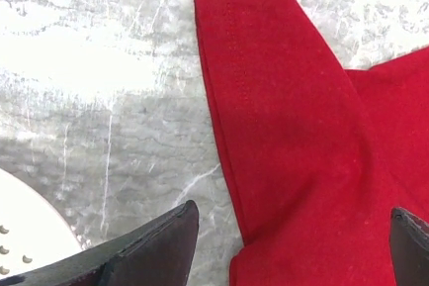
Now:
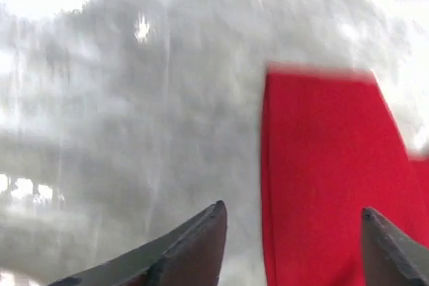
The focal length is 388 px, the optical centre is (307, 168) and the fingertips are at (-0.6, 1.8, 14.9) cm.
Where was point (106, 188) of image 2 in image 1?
[67, 109]
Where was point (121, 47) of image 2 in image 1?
out of view
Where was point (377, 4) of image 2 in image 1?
out of view
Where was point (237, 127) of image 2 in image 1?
[177, 50]
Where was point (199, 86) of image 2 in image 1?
[136, 15]
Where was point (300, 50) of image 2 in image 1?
out of view
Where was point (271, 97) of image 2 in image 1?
[202, 21]
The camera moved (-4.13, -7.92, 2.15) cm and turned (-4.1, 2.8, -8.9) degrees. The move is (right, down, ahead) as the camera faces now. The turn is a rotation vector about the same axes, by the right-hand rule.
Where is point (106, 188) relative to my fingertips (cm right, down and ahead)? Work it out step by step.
Same point in image 1: (67, 109)
Lens distortion: small
Without the rotation = (67, 109) rotated by (4.1, -2.8, 8.9) degrees = (51, 38)
Shift in y = 38 - 188 = -150 px
Pixels from centre = 38 - 168 = -130 px
Depth = (focal length * move down - pixels from centre * move ahead) / shift = (388 * (-7.92) - (-130) * 2.15) / (-150) = (-3072.96 - (-279.5)) / (-150) = -2793.46 / (-150) = 18.6 cm
Right of the camera ~ -9.8 cm
Down from the camera ~ 1.0 cm
From the fingertips = (right, down, depth) - fingertips = (-9.8, 1.0, 18.6) - (-0.6, 1.8, 14.9) = (-9.2, -0.8, 3.7) cm
Would closing now pinch that exact spot? no
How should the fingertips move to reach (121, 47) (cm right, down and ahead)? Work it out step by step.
Same point in image 1: out of view, so can't triangulate
Depth by eye ~ 17.2 cm
Right of the camera ~ -8.4 cm
Down from the camera ~ -5.4 cm
From the fingertips = (right, down, depth) - fingertips = (-8.4, -5.4, 17.2) - (-0.6, 1.8, 14.9) = (-7.8, -7.2, 2.3) cm
Would closing now pinch that exact spot? no
